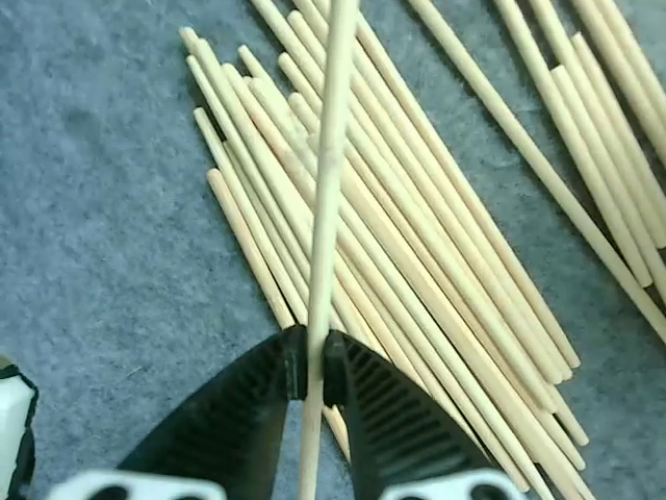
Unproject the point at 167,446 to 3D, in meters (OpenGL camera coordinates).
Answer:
(-0.032, -0.035, -0.083)

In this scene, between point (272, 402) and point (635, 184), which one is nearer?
point (272, 402)

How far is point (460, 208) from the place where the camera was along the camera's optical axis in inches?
6.82

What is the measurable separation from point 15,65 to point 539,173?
0.652 ft

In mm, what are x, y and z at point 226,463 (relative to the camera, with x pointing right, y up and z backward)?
(-21, -37, -81)

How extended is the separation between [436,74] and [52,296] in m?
0.168

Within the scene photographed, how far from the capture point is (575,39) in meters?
0.168

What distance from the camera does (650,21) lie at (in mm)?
171

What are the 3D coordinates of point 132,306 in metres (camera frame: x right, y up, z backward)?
(-0.082, -0.022, -0.182)

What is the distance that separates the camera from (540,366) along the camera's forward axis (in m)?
0.177

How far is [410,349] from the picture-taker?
0.591ft

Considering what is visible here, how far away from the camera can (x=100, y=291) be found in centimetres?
18.1

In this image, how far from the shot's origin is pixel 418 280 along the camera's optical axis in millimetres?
175

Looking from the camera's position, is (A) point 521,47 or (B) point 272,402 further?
(A) point 521,47

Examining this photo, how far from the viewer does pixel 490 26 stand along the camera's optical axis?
0.171 meters

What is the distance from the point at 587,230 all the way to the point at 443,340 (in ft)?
0.219

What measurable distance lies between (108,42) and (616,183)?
192 mm

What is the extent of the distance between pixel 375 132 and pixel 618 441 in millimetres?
153

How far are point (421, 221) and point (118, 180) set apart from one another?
115mm

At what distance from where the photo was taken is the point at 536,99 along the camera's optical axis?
0.568ft
